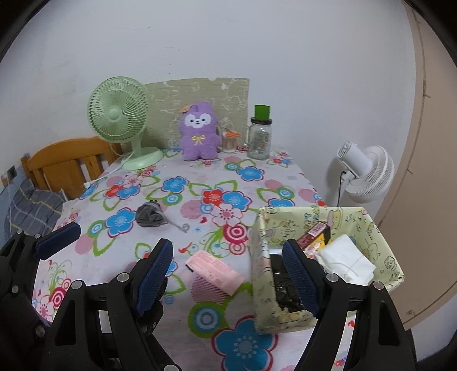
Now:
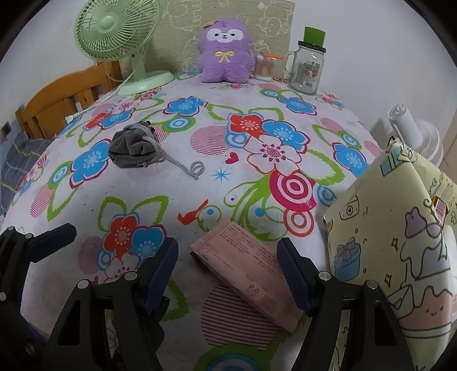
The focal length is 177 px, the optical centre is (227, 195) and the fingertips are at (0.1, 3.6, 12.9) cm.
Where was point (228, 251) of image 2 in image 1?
[201, 262]
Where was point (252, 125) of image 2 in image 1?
[216, 197]
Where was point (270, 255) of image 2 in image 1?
[219, 262]
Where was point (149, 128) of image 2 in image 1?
[157, 204]
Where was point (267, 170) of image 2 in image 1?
[222, 224]
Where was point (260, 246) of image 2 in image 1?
[215, 259]
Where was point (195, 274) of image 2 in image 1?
[187, 273]
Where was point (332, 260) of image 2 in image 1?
[253, 265]
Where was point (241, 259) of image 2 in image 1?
[207, 265]
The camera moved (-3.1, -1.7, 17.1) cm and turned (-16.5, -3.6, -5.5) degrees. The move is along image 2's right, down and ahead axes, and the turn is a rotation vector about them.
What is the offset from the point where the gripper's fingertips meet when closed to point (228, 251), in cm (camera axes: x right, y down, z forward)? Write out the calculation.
In image 1: (201, 262)
Lens distortion: too large to triangulate
Depth ≈ 12.0 cm
Right of the camera ≈ 0.1 cm
Down from the camera ≈ 4.0 cm
From the fingertips = (right, down, depth) - fingertips = (0.1, 4.0, 12.0) - (0.1, 3.6, 12.9) = (0.0, 0.4, -0.9) cm
Would closing now pinch that exact spot? yes
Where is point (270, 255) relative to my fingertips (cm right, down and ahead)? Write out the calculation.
In image 1: (219, 262)
Lens distortion: small
Without the rotation = (219, 262) rotated by (16.5, 3.6, 5.5) degrees = (227, 208)
Disparity in y = 208 - 255 = -47 px
Pixels from centre = 208 - 195 = 13 px
Depth = (focal length · move down - pixels from centre · move ahead) / disparity = (177 · (-1.7) - 13 · 17.1) / (-47) = (-300.9 - 222.3) / (-47) = -523.2 / (-47) = 11.1 cm
Right of the camera ≈ 2.9 cm
Down from the camera ≈ 4.0 cm
From the fingertips = (right, down, depth) - fingertips = (2.9, 4.0, 11.1) - (0.1, 3.6, 12.9) = (2.8, 0.4, -1.8) cm
Would closing now pinch that exact spot? maybe
